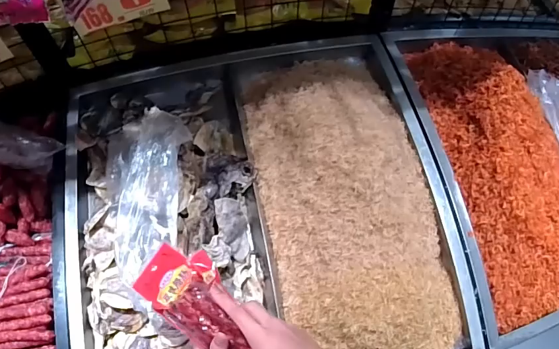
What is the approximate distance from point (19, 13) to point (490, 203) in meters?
0.91

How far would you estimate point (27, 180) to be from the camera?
2.528 ft

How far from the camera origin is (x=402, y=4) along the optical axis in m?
1.09

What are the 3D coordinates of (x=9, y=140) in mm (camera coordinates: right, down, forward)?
(-612, -89, 781)

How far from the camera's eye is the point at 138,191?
0.64 meters

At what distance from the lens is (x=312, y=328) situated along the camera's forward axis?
0.70 metres

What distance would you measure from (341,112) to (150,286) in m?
0.48

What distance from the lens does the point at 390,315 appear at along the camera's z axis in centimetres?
66.3

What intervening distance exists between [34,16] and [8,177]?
0.49 meters

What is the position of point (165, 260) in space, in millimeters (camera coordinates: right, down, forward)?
(-144, 110, 493)

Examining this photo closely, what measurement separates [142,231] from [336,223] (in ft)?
1.12

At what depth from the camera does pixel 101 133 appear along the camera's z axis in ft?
2.66

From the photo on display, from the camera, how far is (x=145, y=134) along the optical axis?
67.6cm

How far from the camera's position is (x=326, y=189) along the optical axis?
740 mm

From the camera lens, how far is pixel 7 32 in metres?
0.78

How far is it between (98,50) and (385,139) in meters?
0.70

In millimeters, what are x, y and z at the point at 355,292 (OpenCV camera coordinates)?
(137, 199, 676)
